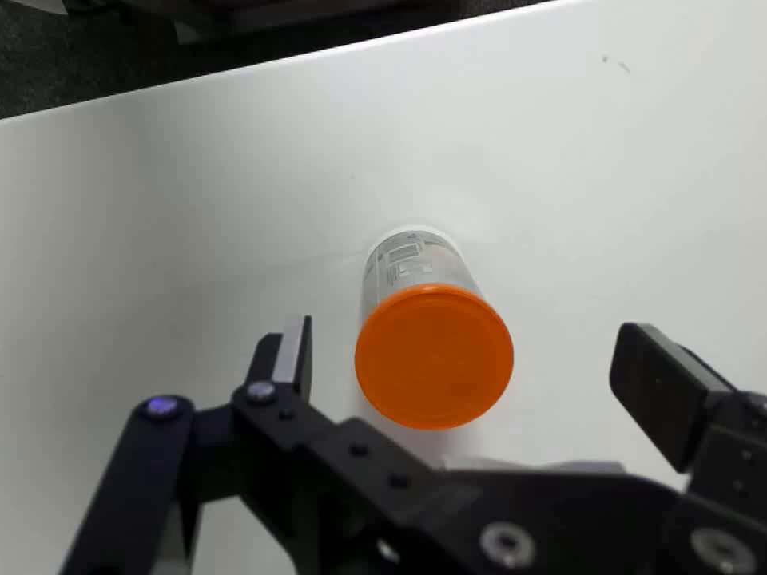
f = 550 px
What width must the gripper clear to close on the orange lid in centimetres? Leave out the unit. -> 7.6
From the camera, how far is the orange lid in centimetres? Leave out the unit. -> 26.9
